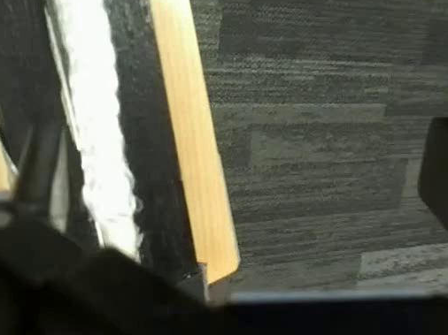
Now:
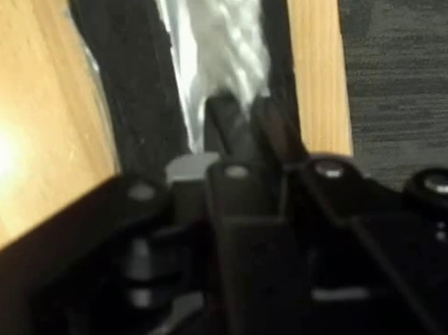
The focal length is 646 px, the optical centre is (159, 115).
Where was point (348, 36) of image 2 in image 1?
[232, 169]
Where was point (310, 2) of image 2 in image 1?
[191, 127]
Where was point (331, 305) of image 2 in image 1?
on the gripper
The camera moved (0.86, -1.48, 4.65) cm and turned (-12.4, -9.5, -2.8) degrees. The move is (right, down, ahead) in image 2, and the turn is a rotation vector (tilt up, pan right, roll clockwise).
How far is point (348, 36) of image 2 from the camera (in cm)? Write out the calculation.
Match in image 1: (232, 169)
Lens distortion: small
Without the rotation = (232, 169) rotated by (12.4, 9.5, 2.8) degrees = (345, 34)
Parallax in x = 345 − 348 = -3 px, too small to triangulate
Depth ≈ 121.5 cm
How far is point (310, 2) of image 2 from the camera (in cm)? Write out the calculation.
Match in image 1: (191, 127)
Lens distortion: small
Without the rotation = (191, 127) rotated by (12.4, 9.5, 2.8) degrees = (305, -12)
Parallax in y = -12 − 2 = -14 px
Pixels from centre = -12 − 115 = -127 px
Depth = (focal length × move down − pixels from centre × move ahead) ÷ parallax = (646 × (-1.48) − (-127) × 4.65) ÷ (-14) = (-956.08 − (-590.55)) ÷ (-14) = -365.53 ÷ (-14) = 26.1 cm
